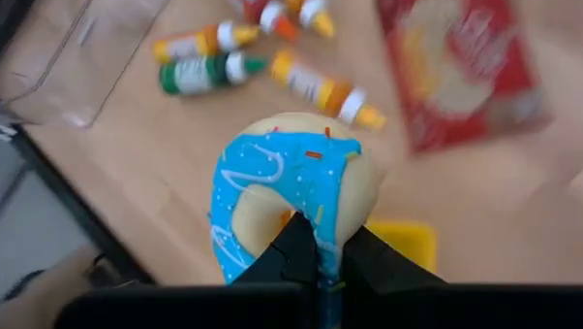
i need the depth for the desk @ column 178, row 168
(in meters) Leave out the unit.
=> 0.359
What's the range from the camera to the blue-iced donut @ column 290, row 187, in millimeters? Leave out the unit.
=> 92
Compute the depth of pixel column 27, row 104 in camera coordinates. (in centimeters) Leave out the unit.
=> 44.6
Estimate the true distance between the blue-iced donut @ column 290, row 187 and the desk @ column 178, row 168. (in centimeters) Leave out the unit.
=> 29.6
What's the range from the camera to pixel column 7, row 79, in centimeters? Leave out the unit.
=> 46.4
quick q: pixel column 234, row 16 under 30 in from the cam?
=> yes
